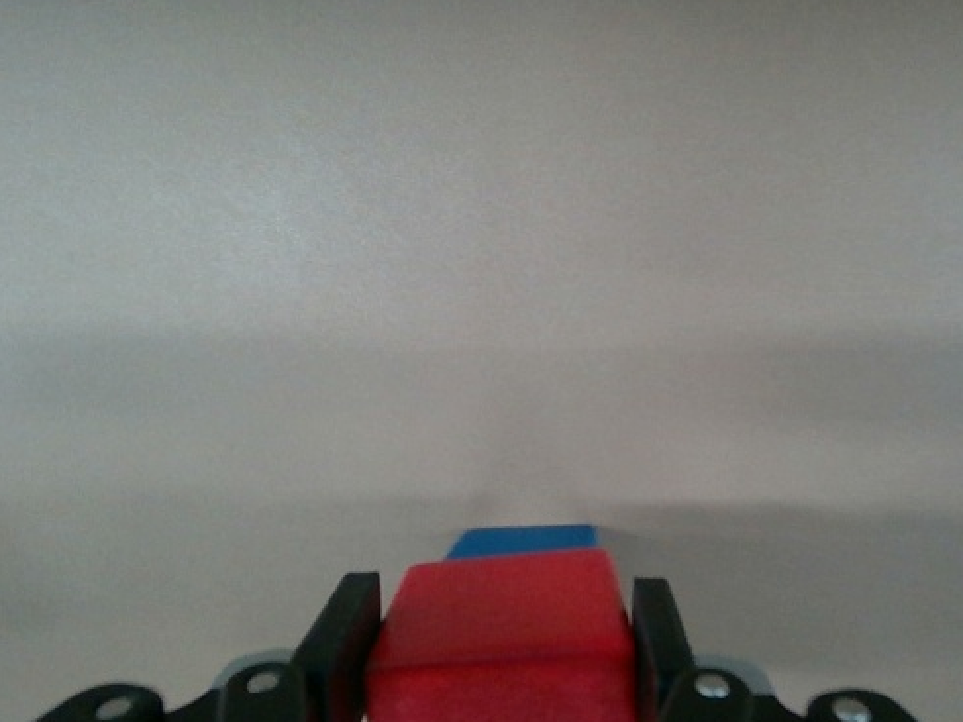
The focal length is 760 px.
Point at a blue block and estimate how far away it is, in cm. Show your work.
Pixel: (499, 540)
Endpoints: (456, 544), (595, 533)
Size in pixels = √((595 - 456)² + (544 - 533)²) = 139 px
Physical size ≈ 4.8 cm
Depth = focal length × physical size / size in pixels = 760 × 4.8 / 139 = 26.2 cm
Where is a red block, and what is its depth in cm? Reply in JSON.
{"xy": [503, 664], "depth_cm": 13.7}
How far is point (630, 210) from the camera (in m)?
0.260
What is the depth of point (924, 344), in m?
0.253
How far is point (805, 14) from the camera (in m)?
0.248
